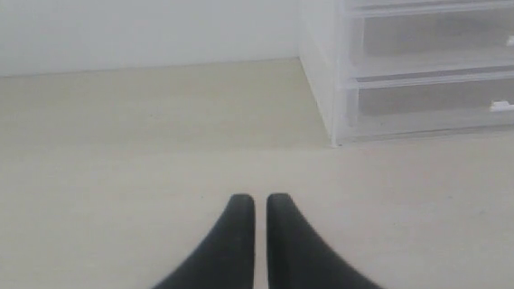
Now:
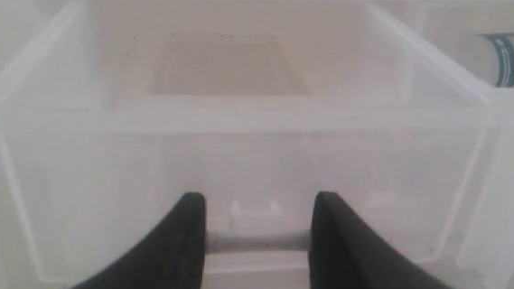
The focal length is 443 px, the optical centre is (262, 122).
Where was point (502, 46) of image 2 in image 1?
out of view
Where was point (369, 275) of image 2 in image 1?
on the gripper
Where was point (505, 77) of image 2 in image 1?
out of view
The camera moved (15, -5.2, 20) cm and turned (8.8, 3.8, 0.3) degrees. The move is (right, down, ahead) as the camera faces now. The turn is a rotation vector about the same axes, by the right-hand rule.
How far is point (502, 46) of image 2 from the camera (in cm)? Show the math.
Same point in image 1: out of view, so can't triangulate
Depth ≈ 24.2 cm
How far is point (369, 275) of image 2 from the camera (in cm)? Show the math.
Same point in image 1: it moves with the camera, so can't triangulate
Depth ≈ 7.5 cm
